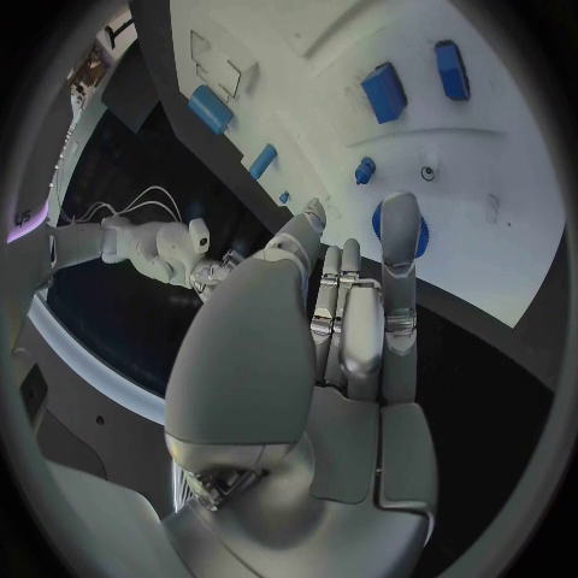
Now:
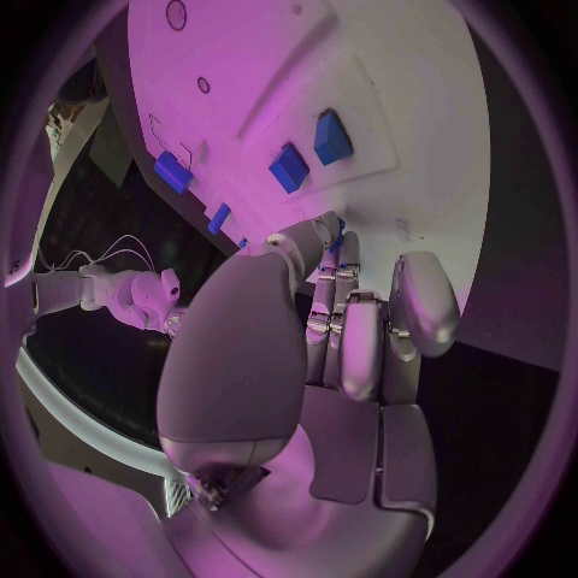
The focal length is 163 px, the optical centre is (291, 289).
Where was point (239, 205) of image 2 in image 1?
[288, 147]
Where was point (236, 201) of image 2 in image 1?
[286, 143]
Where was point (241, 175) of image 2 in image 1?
[300, 108]
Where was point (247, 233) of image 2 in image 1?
[291, 185]
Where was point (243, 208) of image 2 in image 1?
[294, 152]
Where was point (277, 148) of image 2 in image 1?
[368, 68]
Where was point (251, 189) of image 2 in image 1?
[309, 127]
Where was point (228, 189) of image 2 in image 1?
[277, 127]
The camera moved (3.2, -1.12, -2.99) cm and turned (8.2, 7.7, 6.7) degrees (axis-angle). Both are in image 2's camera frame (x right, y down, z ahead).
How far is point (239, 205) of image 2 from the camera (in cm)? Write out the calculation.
Same point in image 1: (288, 147)
Lens distortion: too large to triangulate
Depth by eye ≈ 20.3 cm
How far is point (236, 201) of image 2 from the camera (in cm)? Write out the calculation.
Same point in image 1: (286, 143)
Lens distortion: too large to triangulate
Depth by eye ≈ 19.9 cm
